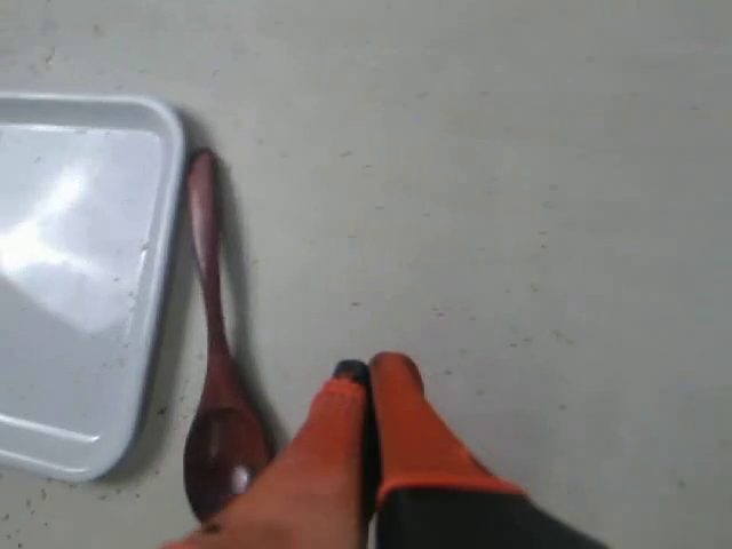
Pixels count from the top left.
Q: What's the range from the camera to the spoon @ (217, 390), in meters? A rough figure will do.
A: 0.25m
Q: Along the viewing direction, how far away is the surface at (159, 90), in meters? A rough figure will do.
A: 0.31m
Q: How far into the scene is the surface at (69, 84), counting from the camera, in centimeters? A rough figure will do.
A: 32cm
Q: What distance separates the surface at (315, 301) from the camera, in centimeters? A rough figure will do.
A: 27cm
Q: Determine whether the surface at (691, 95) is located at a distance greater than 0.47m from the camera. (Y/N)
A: N
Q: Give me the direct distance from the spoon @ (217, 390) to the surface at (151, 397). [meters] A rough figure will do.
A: 0.05m
